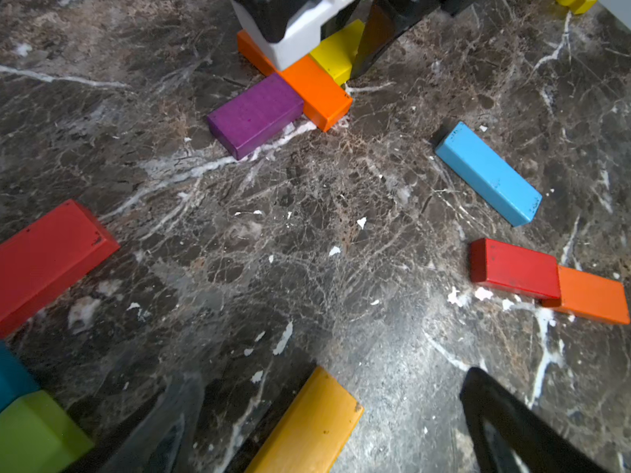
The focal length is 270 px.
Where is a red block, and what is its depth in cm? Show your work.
Pixel: (510, 268)
Opposite edges: (470, 258), (559, 279)
Apparent span = sqrt((559 - 470)^2 + (279 - 258)^2) = 91 px
Actual span ≈ 6.5 cm
Depth = focal length * actual span / apparent span = 270 * 6.5 / 91 = 19.3 cm
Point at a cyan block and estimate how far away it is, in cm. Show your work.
Pixel: (463, 150)
Opposite edges: (447, 135), (533, 216)
Apparent span = sqrt((533 - 447)^2 + (216 - 135)^2) = 118 px
Actual span ≈ 8.7 cm
Depth = focal length * actual span / apparent span = 270 * 8.7 / 118 = 19.9 cm
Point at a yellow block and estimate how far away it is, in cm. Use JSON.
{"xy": [308, 439], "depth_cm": 12.8}
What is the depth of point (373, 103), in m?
0.216
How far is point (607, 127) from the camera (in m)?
0.277
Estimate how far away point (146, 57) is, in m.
0.182
